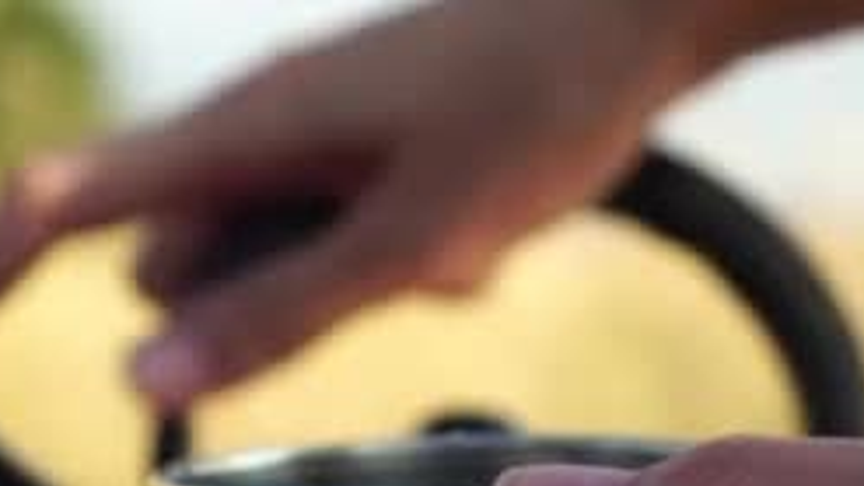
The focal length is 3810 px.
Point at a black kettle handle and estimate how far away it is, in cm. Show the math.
Location: (669, 218)
Edge pixels: (215, 246), (837, 302)
Apparent size = sqrt((837 - 215)**2 + (302 - 246)**2) = 625 px
Actual size ~ 11.2 cm
Depth = focal length * actual size / apparent size = 3810 * 11.2 / 625 = 68.3 cm
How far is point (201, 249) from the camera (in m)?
0.782
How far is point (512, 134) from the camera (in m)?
0.766
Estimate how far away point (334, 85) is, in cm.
74.6
